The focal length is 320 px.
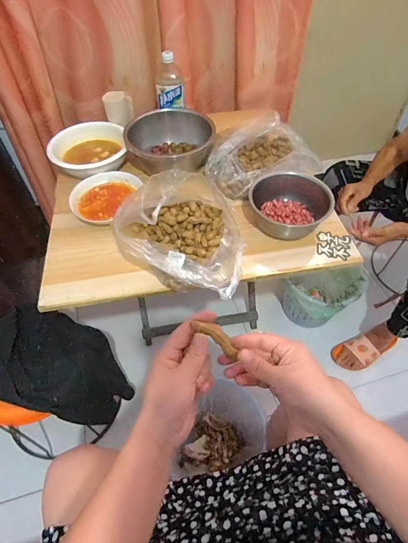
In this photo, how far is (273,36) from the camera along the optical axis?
996mm

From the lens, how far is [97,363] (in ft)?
2.649

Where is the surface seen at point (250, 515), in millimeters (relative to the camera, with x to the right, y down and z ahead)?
(61, 322, 424)

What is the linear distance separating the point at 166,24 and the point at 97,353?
3.144ft

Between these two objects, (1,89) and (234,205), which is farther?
(1,89)

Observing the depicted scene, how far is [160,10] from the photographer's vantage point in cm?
92.4

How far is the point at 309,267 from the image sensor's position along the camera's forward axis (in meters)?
0.697

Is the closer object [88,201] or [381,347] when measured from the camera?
[88,201]

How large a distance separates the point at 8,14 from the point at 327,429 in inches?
45.75

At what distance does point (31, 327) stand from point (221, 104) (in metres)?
0.977

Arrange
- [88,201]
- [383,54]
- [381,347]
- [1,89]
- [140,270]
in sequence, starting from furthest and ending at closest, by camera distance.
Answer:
1. [383,54]
2. [381,347]
3. [1,89]
4. [88,201]
5. [140,270]

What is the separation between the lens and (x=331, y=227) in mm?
776

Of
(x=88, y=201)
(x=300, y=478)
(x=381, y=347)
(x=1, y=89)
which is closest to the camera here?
(x=300, y=478)

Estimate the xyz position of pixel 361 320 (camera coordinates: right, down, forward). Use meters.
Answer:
(0.593, 0.186, 1.207)

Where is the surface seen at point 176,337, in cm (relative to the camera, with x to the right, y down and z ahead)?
(-3.0, 7.2, 34.8)

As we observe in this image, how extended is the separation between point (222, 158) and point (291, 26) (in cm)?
55.1

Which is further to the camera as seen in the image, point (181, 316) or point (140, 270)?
point (181, 316)

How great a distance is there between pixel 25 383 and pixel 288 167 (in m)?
0.795

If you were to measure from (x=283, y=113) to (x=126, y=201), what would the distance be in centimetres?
88.4

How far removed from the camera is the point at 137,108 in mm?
1039

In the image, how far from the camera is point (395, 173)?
1.002m

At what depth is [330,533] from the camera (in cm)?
39.7

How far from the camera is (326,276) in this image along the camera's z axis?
1.172 m
